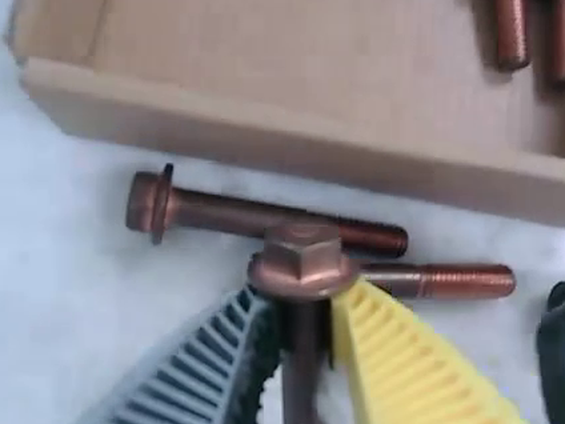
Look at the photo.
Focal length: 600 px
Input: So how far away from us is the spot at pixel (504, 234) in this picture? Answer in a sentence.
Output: The depth of the spot at pixel (504, 234) is 18.5 cm.
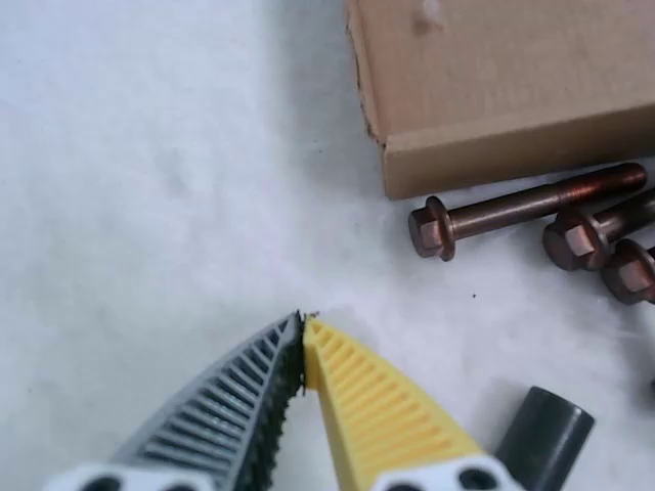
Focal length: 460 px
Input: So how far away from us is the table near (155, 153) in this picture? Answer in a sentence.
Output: The depth of the table near (155, 153) is 16.3 cm.
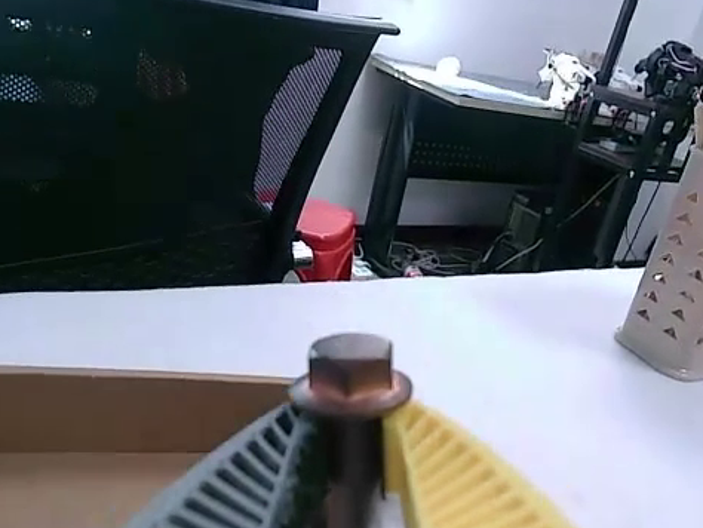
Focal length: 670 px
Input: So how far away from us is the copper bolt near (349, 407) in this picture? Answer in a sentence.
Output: The depth of the copper bolt near (349, 407) is 11.6 cm.
